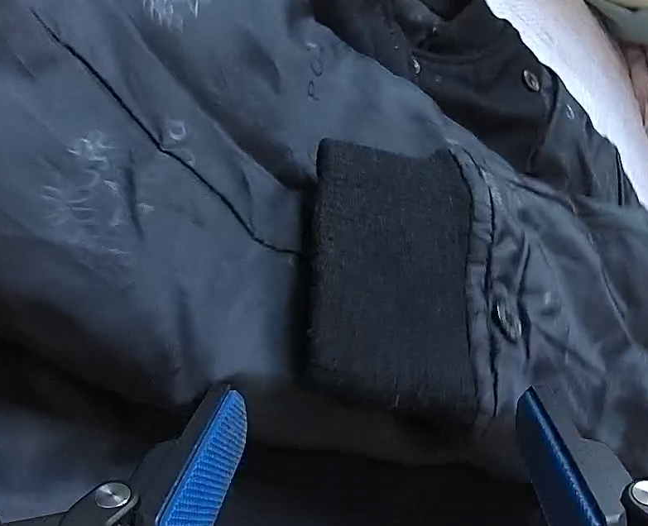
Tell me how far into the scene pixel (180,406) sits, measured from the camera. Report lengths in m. Close to 0.120 m.
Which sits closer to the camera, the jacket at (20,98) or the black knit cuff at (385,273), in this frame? Pretty sure it's the jacket.
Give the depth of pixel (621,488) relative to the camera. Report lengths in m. About 0.070 m.
